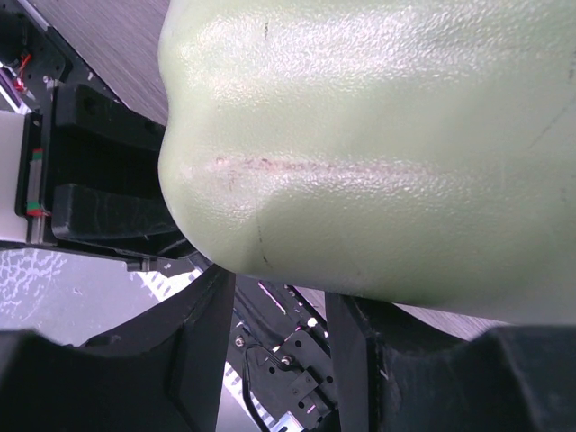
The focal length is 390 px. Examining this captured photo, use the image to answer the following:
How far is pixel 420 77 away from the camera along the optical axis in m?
0.068

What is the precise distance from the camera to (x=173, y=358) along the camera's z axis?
0.222 ft

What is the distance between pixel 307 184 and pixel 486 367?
0.158 ft

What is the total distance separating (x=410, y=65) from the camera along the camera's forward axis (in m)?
0.068

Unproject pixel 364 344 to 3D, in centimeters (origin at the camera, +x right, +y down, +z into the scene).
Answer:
(1.5, 2.5, 7.5)

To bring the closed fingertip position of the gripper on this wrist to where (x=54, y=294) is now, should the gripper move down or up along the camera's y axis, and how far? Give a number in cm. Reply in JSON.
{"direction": "down", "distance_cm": 8.3}

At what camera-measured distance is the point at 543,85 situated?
0.061 m

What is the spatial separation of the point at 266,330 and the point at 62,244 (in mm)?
228

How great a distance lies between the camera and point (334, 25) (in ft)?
0.239

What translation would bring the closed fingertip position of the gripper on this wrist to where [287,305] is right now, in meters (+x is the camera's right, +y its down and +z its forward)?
(0.004, 0.062, 0.208)

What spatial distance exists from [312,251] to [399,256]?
18mm

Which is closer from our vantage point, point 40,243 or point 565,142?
point 565,142

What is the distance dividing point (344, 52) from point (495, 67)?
0.026m

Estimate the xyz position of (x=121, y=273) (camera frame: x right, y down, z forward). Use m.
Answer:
(-0.193, 0.066, 0.446)

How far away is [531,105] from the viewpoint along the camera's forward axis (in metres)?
0.062

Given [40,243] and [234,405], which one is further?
[234,405]

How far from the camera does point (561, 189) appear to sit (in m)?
0.063

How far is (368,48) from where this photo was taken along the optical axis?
0.071 metres

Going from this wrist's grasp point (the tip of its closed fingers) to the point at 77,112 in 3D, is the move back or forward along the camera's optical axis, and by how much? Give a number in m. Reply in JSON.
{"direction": "forward", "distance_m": 0.020}

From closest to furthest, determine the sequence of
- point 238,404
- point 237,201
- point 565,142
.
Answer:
point 565,142 → point 237,201 → point 238,404

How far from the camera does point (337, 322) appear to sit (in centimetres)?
10.8

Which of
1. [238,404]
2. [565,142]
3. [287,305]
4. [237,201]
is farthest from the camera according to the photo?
[238,404]

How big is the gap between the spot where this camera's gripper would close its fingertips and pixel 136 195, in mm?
105

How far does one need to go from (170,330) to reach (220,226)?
0.96 inches

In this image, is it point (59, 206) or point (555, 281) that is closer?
point (555, 281)

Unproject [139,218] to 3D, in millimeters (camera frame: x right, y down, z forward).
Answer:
(-72, 1, 187)
